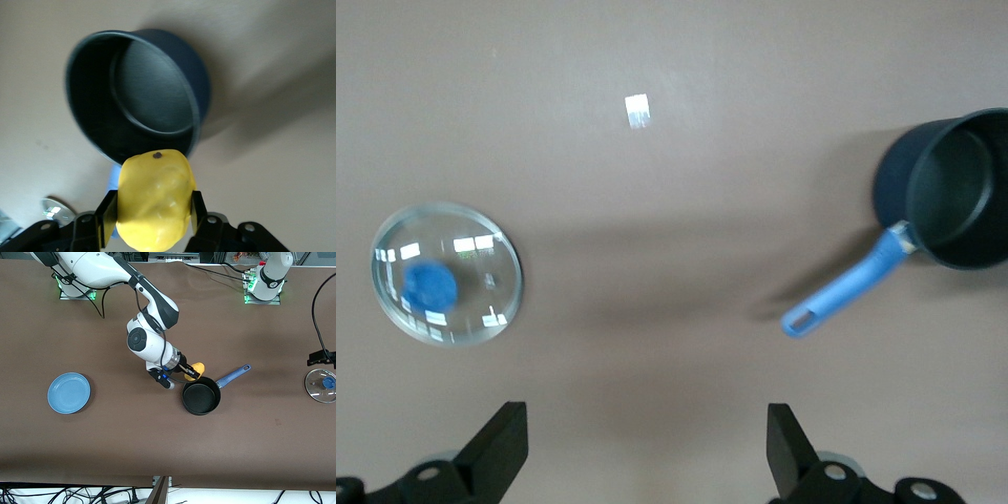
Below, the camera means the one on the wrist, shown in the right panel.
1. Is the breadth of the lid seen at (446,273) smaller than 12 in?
Yep.
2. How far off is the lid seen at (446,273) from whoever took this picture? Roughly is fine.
Approx. 17 in.
